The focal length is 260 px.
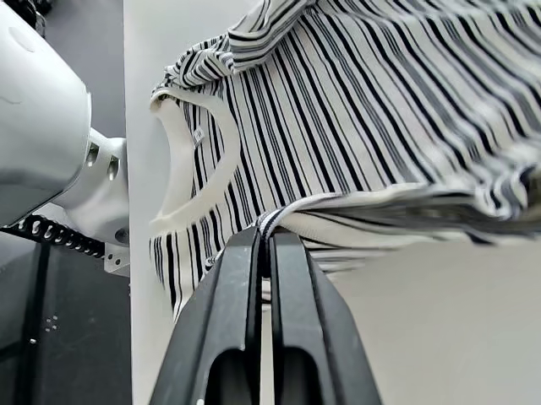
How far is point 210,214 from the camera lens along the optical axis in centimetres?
20.5

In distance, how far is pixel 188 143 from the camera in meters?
0.241

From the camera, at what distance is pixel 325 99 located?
0.666 feet

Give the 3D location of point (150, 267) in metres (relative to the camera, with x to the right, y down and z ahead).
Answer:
(-0.100, 0.043, 0.213)

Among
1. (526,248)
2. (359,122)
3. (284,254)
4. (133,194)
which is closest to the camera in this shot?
(284,254)

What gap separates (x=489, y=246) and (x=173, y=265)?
203mm

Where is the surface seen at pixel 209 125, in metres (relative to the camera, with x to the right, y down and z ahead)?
(-0.057, -0.085, 0.240)

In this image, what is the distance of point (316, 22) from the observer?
0.759 feet

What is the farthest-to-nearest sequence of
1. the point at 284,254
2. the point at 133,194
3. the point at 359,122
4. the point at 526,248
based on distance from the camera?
the point at 133,194
the point at 359,122
the point at 526,248
the point at 284,254

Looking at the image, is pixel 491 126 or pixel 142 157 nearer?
pixel 491 126

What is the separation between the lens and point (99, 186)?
28.6cm

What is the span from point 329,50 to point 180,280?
0.224m

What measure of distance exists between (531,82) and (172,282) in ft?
0.868

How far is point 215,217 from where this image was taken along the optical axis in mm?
202

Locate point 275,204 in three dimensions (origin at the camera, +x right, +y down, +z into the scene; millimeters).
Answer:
(3, -8, 185)

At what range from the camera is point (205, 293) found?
0.215 feet

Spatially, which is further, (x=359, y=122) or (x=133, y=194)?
(x=133, y=194)

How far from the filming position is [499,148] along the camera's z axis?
0.462ft

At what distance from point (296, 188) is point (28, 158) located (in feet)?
0.688

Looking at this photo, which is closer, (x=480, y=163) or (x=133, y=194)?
(x=480, y=163)

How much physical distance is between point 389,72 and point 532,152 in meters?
0.103

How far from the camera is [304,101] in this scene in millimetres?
210

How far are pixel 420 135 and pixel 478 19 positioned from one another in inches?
3.70
